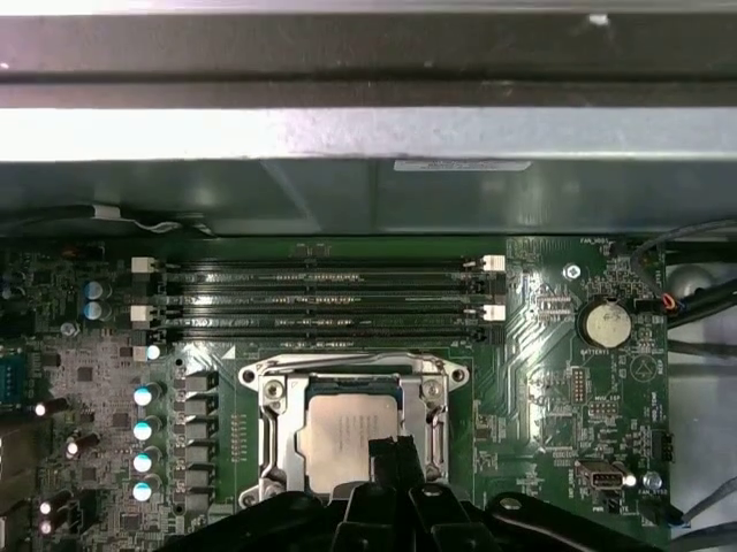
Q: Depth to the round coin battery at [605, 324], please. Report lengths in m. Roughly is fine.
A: about 0.20 m
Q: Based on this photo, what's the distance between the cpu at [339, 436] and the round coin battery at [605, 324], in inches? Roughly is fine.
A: about 5 in
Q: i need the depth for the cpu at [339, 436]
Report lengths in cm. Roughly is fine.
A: about 20 cm
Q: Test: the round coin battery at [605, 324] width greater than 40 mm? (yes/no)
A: no
